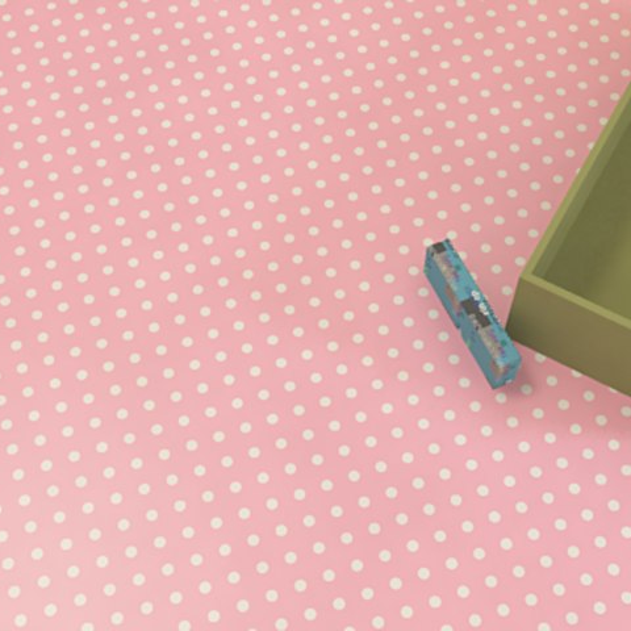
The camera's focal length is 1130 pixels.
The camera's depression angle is 62°.
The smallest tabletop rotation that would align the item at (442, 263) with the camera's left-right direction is 65°.
